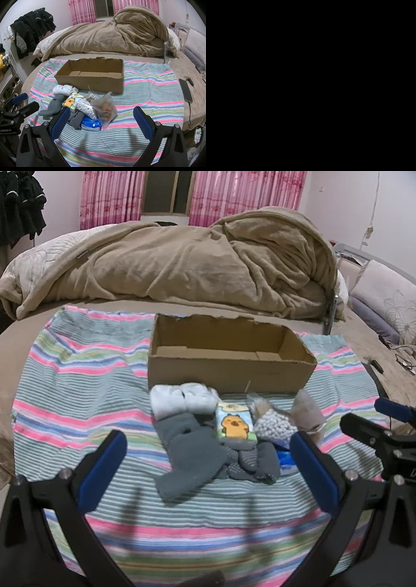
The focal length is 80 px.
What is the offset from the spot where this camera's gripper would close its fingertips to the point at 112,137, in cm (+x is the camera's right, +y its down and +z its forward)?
(2.4, 8.3, 1.8)

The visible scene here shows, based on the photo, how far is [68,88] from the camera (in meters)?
0.27

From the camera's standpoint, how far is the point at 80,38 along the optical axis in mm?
534

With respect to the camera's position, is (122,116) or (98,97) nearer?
(122,116)

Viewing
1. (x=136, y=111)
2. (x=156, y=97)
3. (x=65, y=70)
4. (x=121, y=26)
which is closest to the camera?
(x=136, y=111)

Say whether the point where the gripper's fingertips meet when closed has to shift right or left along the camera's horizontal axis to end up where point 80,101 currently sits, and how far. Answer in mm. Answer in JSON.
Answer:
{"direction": "left", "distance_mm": 61}

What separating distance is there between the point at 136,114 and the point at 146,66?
13.98 inches

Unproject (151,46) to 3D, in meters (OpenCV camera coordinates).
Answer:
(0.361, -0.273, 0.446)

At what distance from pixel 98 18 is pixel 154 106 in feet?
10.16

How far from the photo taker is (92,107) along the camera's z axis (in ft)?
0.66

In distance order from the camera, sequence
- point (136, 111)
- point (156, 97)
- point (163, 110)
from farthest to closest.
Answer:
point (156, 97) > point (163, 110) > point (136, 111)

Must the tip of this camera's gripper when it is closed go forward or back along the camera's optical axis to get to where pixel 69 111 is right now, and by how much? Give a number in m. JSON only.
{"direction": "back", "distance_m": 0.021}

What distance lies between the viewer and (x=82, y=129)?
193mm

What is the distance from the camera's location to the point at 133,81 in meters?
0.28

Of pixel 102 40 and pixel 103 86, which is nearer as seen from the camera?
pixel 103 86

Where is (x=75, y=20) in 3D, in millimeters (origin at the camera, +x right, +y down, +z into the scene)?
(-977, -2390, 2123)

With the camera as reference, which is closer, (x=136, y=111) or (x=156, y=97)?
(x=136, y=111)

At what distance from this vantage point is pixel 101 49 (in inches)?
21.48

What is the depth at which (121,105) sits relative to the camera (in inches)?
9.50

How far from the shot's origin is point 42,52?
0.58 metres

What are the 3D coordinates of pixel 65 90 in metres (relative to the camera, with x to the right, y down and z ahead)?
(-0.127, 0.023, 0.259)

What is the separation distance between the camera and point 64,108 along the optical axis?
0.10 m

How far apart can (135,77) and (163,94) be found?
0.13m

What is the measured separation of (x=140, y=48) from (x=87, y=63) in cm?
38.8

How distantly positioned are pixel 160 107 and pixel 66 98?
334mm

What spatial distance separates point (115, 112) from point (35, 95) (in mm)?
408

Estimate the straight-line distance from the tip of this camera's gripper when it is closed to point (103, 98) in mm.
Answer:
78
